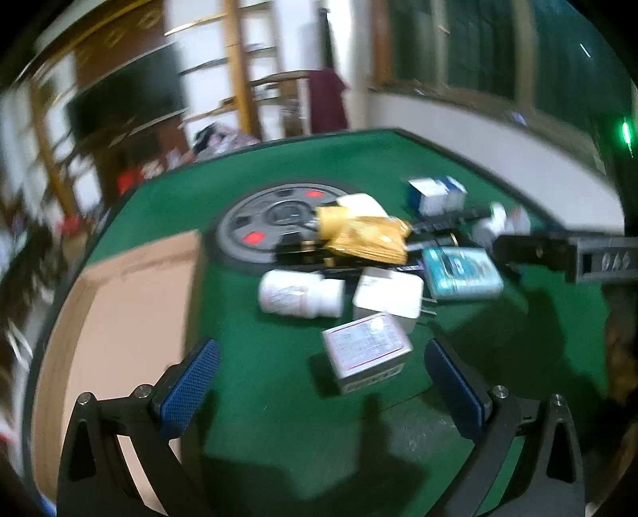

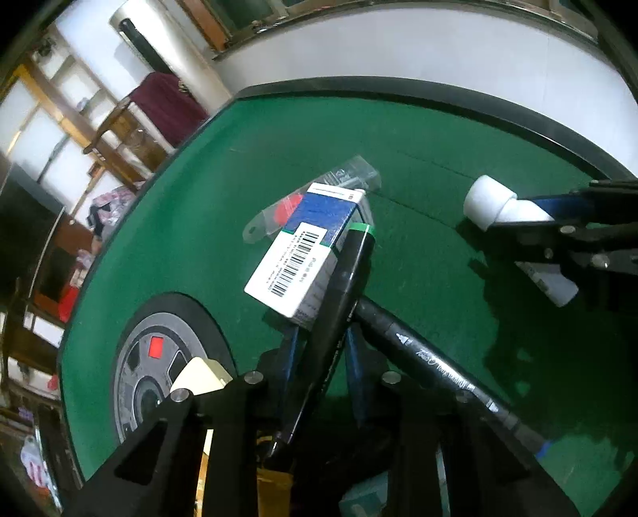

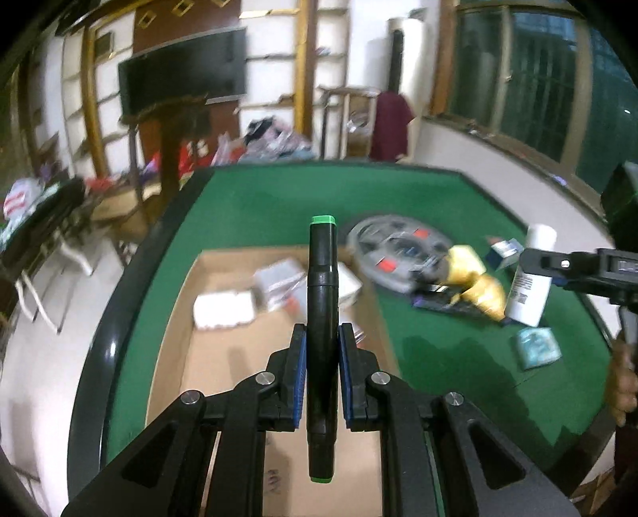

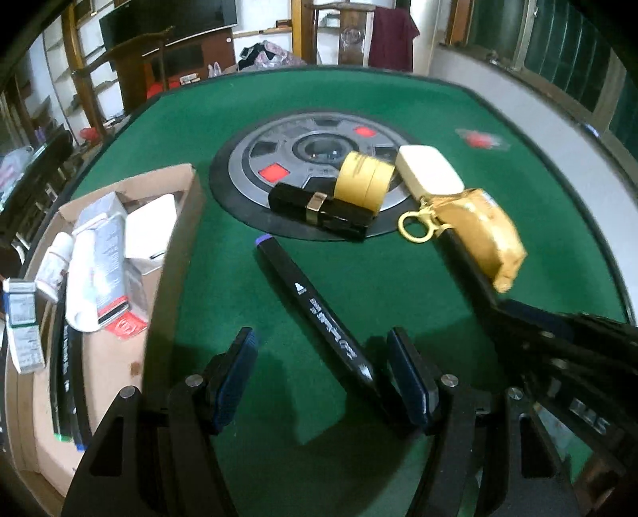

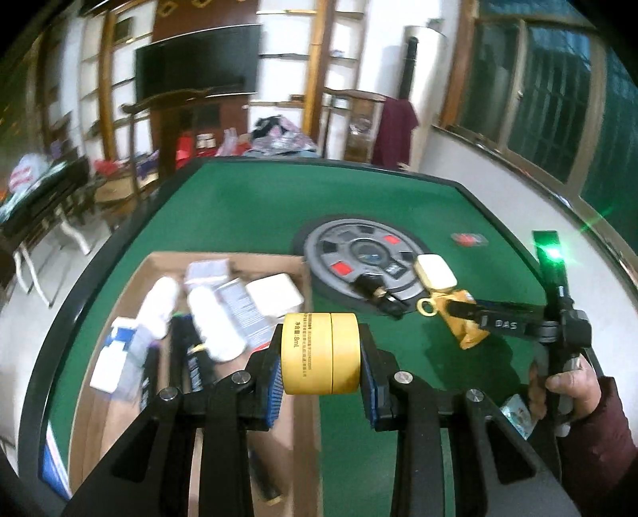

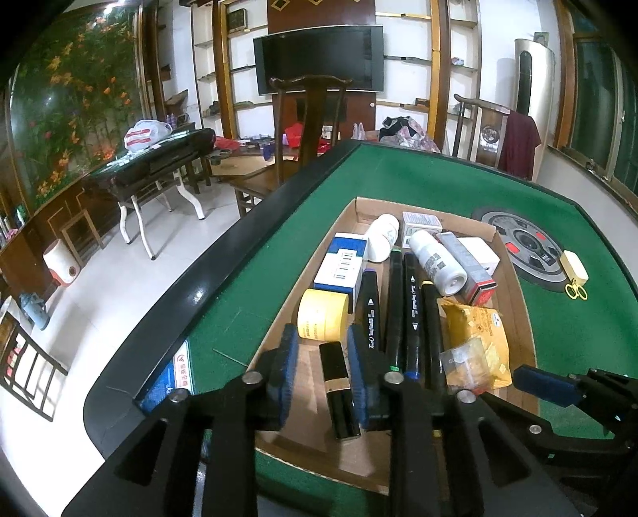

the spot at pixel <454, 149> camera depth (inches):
44
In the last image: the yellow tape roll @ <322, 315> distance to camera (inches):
7
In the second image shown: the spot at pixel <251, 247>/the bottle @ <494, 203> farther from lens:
spot at pixel <251, 247>
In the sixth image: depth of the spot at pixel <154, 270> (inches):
54
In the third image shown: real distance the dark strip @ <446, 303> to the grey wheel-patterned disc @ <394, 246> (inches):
5
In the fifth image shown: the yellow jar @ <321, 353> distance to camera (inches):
4
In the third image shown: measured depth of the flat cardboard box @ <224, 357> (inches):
9
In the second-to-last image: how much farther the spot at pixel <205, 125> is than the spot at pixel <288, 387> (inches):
66
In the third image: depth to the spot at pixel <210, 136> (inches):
71
